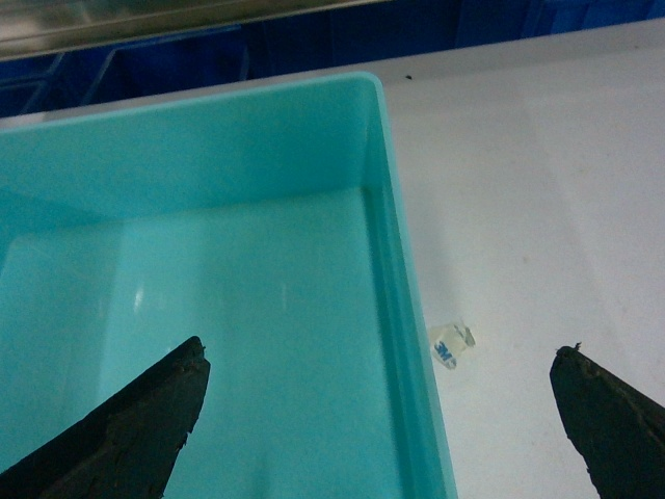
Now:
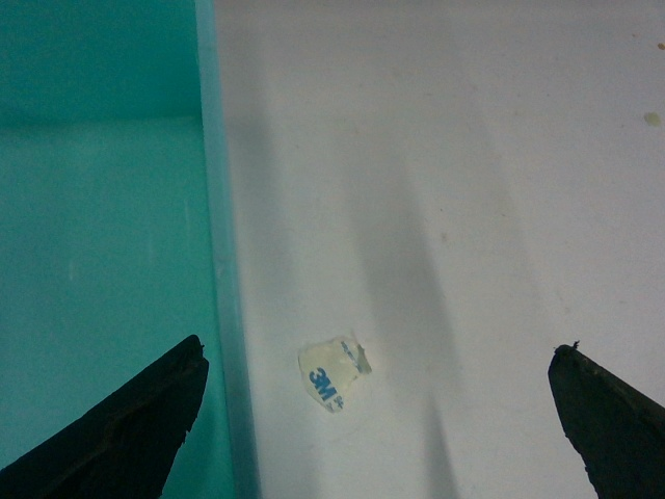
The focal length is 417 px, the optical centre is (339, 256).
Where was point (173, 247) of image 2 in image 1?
[348, 267]
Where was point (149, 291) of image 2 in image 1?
[335, 292]
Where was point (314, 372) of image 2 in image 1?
[437, 344]
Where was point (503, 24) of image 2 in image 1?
[571, 105]
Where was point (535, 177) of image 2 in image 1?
[597, 215]
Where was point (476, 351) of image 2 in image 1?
[550, 336]
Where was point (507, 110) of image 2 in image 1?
[574, 168]
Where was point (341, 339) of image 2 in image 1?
[454, 324]
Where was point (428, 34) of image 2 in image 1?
[512, 119]
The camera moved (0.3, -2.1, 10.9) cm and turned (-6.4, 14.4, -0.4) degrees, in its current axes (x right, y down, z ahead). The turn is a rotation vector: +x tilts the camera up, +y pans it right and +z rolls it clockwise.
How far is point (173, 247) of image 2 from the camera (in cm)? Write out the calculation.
In image 1: (348, 267)
Lens distortion: small
Without the rotation = (348, 267) rotated by (6.4, -14.4, 0.4) degrees = (241, 219)
Shift in x = 241 - 173 = 68 px
Pixels from centre = 241 - 339 = -98 px
Depth = (focal length * move right - pixels from centre * move ahead) / shift = (417 * 0.3 - (-98) * 10.9) / 68 = (125.1 - (-1068.2)) / 68 = 1193.3 / 68 = 17.5 cm
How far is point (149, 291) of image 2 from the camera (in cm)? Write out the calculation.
In image 1: (335, 292)
Lens distortion: small
Without the rotation = (335, 292) rotated by (6.4, -14.4, 0.4) degrees = (228, 245)
Shift in x = 228 - 149 = 79 px
Pixels from centre = 228 - 339 = -111 px
Depth = (focal length * move right - pixels from centre * move ahead) / shift = (417 * 0.3 - (-111) * 10.9) / 79 = (125.1 - (-1209.9)) / 79 = 1335 / 79 = 16.9 cm
